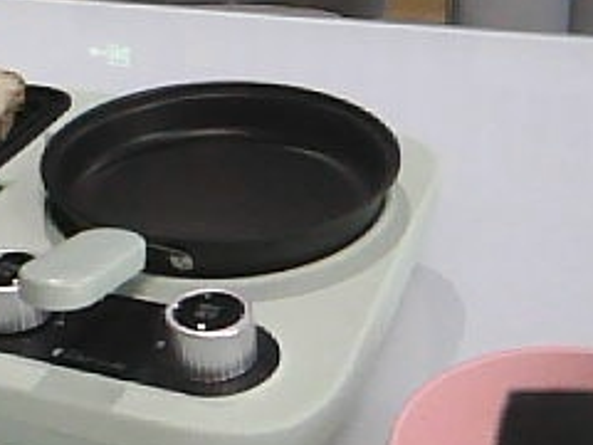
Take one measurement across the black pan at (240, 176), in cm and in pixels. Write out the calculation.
Actual size ≈ 15.6 cm
Edges: (43, 179), (394, 179)
Size in pixels = 394 - 43 = 351 px
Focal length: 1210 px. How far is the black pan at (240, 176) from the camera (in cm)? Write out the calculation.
Depth = focal length × actual size / size in pixels = 1210 × 15.6 / 351 = 53.8 cm
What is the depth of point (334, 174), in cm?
57.7
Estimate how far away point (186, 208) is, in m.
0.553
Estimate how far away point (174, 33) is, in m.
0.929
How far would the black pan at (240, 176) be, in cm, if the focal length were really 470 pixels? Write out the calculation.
Depth = focal length × actual size / size in pixels = 470 × 15.6 / 351 = 20.9 cm
